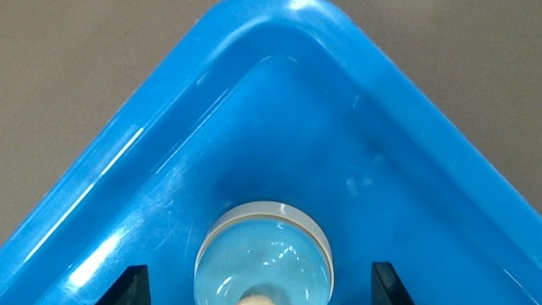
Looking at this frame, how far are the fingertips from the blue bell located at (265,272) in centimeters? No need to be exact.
~4 cm
